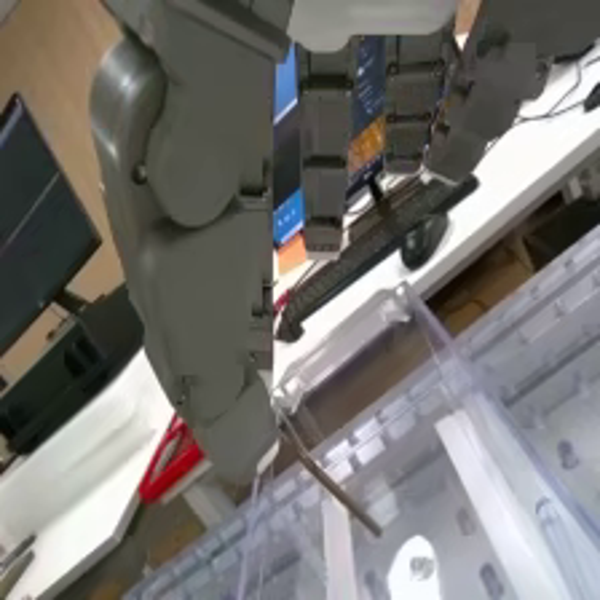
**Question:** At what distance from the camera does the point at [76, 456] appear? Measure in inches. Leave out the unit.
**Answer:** 37

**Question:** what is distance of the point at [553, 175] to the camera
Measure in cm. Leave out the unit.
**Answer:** 51

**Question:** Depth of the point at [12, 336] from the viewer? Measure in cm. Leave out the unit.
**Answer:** 109

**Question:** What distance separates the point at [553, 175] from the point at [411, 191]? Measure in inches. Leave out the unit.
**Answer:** 14

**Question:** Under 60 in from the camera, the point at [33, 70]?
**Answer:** no

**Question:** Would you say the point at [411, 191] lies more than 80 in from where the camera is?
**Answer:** no

